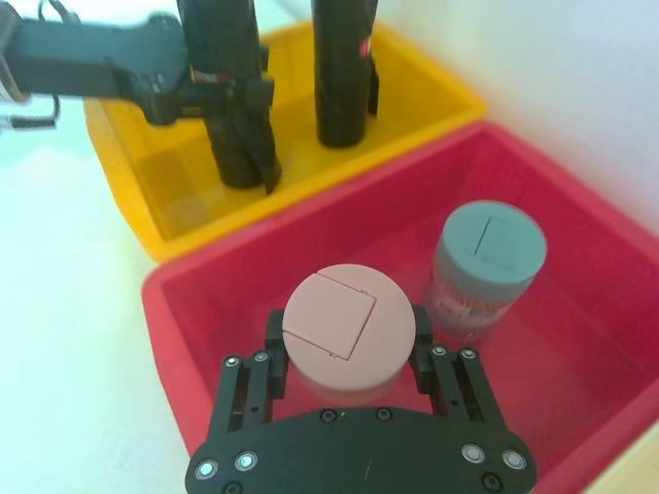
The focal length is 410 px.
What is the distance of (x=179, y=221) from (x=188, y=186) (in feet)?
0.12

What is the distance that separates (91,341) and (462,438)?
0.24 metres

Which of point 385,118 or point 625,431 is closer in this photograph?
point 625,431

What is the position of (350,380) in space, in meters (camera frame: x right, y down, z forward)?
(0.007, 0.048, 0.145)

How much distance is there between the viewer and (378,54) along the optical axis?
0.34 metres

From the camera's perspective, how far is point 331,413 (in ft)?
0.38

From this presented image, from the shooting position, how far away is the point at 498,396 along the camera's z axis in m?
0.23

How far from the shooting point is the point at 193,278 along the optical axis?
0.692ft

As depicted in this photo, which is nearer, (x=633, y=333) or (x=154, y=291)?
(x=154, y=291)

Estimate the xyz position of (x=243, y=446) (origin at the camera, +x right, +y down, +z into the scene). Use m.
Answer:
(-0.024, 0.054, 0.108)

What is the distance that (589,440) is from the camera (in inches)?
6.06

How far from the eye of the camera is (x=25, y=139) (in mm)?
377

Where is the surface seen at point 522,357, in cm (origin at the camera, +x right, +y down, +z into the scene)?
(11.5, 6.7, 24.1)

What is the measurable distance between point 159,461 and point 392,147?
0.739 feet

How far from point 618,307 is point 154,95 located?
0.29 metres

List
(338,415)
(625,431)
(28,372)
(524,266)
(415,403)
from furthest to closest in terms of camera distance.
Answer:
(28,372), (415,403), (524,266), (625,431), (338,415)

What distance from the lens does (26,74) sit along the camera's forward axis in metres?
0.23

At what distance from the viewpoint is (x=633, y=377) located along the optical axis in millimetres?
231

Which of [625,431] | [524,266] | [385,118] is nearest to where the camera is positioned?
[625,431]

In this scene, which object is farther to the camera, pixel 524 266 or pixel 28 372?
pixel 28 372

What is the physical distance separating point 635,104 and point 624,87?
0.44 inches

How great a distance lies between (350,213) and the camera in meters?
0.24

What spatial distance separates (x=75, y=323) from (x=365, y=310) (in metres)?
0.21
